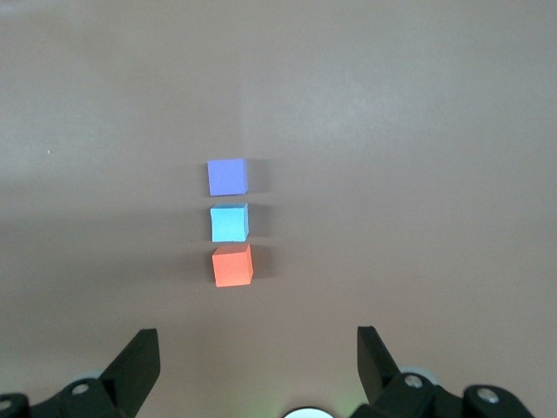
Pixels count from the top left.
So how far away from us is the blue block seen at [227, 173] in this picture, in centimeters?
57.1 centimeters.
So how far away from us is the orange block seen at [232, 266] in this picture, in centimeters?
60.6 centimeters.
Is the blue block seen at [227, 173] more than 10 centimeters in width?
No.
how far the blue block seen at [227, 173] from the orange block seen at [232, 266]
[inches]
6.5 inches.
